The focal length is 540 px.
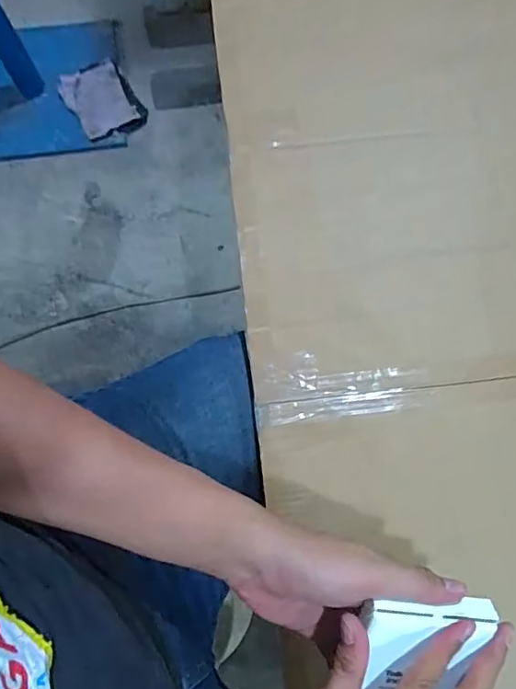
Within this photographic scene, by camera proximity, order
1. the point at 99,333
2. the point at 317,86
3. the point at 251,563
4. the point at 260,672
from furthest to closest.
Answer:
the point at 99,333 > the point at 260,672 > the point at 317,86 > the point at 251,563

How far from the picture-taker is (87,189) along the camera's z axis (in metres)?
1.476

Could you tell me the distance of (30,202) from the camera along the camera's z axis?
1.480 metres

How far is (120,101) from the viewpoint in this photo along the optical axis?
1537mm

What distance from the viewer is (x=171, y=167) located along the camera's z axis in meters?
1.489

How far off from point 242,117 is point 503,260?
12.30 inches

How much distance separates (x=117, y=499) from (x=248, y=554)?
86mm

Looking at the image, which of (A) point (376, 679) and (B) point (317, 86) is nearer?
(A) point (376, 679)

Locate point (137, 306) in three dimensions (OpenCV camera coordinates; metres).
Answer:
(-0.275, -0.071, 1.366)

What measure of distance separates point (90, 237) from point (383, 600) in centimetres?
129.2

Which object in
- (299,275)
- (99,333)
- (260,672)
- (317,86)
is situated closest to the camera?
(299,275)

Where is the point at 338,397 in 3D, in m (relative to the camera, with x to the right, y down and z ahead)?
(0.078, 0.053, 0.500)

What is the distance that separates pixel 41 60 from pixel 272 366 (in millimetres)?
1321

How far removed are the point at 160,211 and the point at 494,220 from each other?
1023 mm

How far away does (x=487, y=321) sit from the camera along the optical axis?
1.713 ft

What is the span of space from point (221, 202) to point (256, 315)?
37.63 inches

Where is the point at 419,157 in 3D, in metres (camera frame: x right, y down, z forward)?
(0.171, -0.184, 0.587)

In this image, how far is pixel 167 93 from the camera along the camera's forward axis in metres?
1.565

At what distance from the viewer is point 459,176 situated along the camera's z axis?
1.908ft

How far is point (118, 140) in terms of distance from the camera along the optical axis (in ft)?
4.971

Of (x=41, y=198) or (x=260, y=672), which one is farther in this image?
(x=41, y=198)

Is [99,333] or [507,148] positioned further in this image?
[99,333]

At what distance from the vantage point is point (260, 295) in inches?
21.20
